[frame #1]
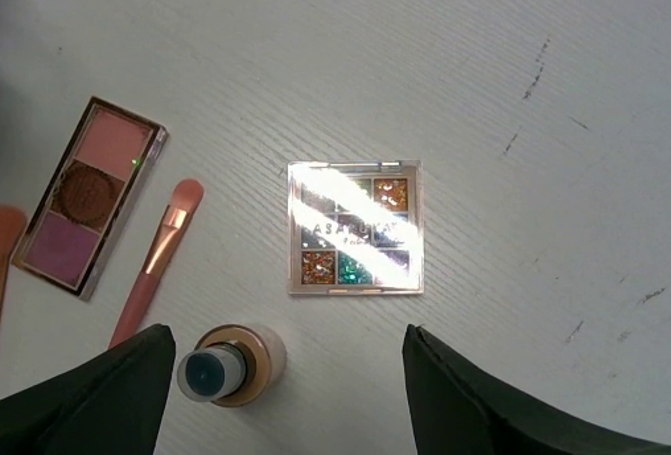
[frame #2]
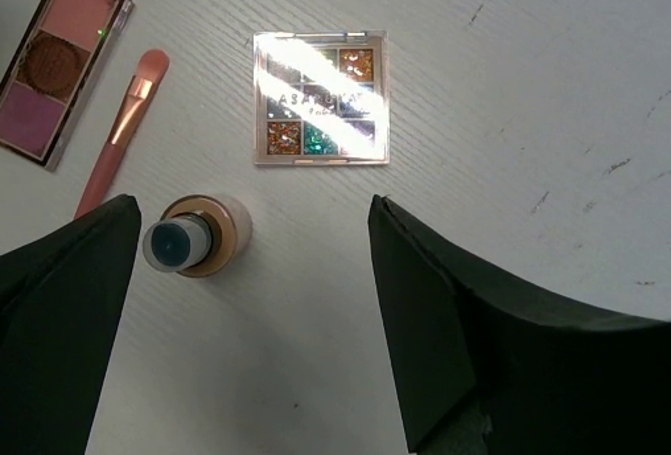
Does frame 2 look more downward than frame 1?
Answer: yes
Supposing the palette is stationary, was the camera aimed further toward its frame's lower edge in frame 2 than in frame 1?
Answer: yes
